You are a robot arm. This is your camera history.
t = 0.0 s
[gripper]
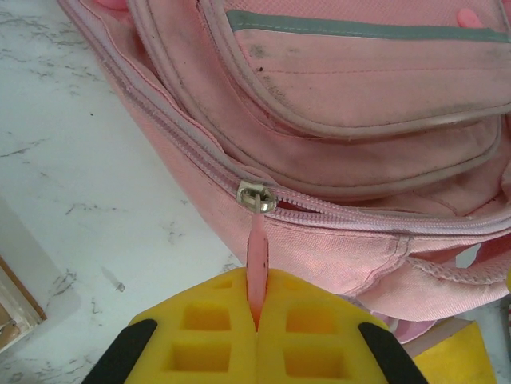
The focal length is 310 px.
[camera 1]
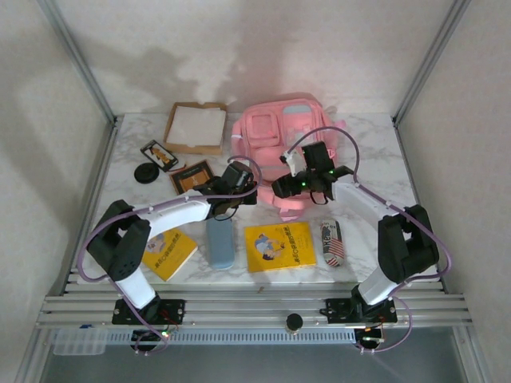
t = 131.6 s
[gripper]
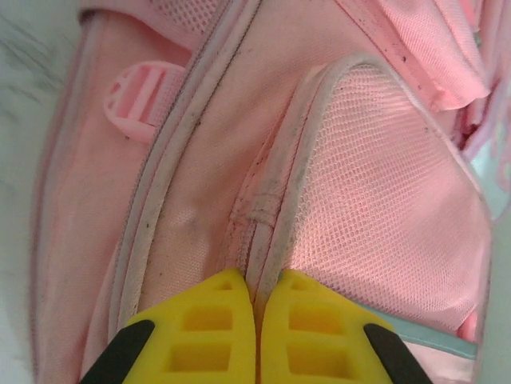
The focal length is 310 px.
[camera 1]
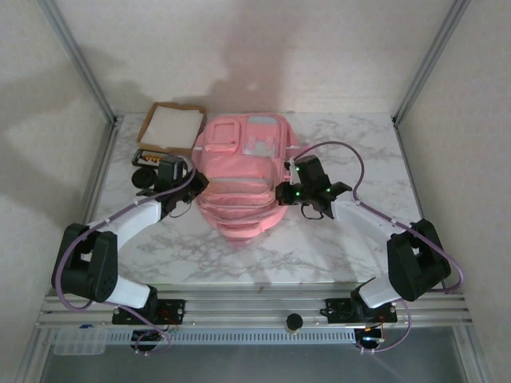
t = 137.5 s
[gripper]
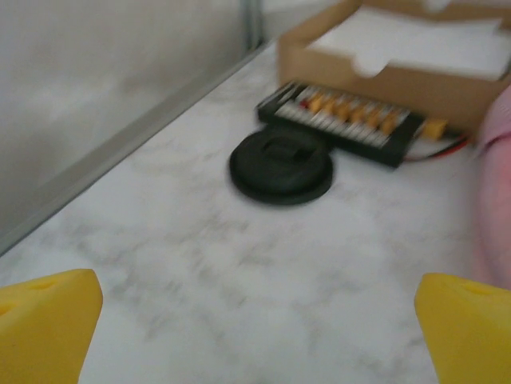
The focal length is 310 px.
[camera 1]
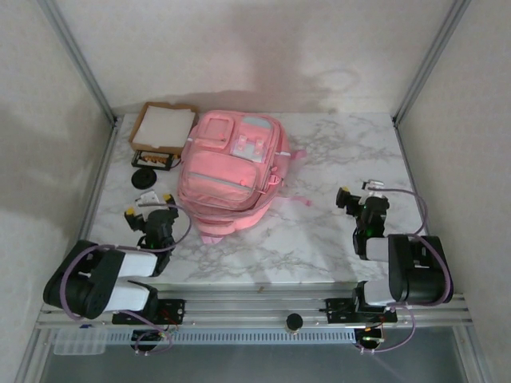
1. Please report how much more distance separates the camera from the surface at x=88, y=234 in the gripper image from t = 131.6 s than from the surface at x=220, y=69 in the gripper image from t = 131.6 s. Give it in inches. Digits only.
1.8
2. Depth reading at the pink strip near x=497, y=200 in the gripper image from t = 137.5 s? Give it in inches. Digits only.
7.2
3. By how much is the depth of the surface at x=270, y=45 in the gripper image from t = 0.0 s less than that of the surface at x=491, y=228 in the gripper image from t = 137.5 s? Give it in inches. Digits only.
1.6
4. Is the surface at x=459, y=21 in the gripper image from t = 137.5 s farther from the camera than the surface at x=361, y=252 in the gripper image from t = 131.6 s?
Yes
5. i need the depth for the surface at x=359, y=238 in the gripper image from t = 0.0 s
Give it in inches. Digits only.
4.7
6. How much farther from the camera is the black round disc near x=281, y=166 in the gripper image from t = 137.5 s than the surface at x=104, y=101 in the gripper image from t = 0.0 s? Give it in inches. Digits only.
2.8
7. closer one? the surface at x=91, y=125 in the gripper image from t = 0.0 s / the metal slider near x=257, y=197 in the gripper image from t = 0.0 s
metal slider near x=257, y=197 in the gripper image from t = 0.0 s
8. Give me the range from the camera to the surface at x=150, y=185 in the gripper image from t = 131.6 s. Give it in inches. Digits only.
3.7
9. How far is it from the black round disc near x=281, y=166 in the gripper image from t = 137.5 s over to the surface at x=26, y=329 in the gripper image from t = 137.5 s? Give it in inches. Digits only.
7.9
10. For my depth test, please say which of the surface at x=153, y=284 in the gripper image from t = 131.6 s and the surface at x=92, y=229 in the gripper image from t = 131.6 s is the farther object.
surface at x=92, y=229 in the gripper image from t = 131.6 s
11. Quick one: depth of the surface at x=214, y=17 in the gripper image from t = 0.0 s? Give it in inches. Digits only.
5.0
